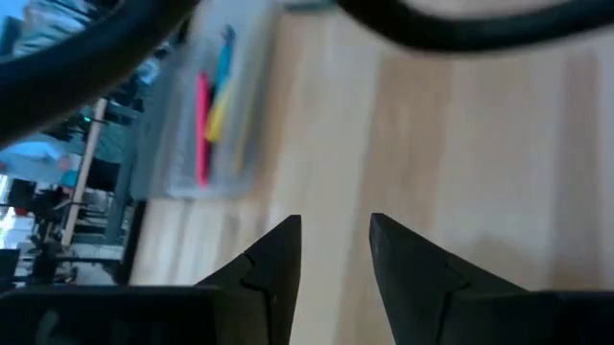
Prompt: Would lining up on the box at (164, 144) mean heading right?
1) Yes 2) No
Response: 2)

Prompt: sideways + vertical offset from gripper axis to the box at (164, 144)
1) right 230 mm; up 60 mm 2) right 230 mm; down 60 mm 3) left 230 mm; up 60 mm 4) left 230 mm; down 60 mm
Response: 4)

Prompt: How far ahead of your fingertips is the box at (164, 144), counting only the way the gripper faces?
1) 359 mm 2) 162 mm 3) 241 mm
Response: 1)

